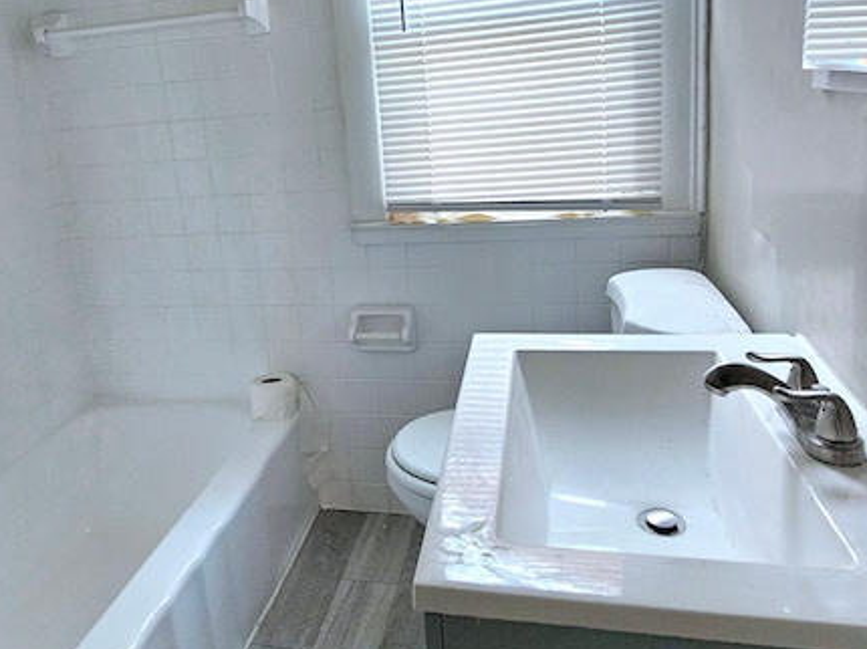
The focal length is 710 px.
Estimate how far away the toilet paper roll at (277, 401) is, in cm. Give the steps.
Edges: (249, 398), (300, 398)
Actual span ≈ 14.7 cm
Apparent span = 300 - 249 = 51 px
Distance from the camera = focal length · actual span / apparent span = 710 · 14.7 / 51 = 204.6 cm
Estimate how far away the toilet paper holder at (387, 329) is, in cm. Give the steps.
Edges: (348, 329), (416, 329)
Actual span ≈ 19.4 cm
Apparent span = 416 - 348 = 68 px
Distance from the camera = focal length · actual span / apparent span = 710 · 19.4 / 68 = 202.6 cm
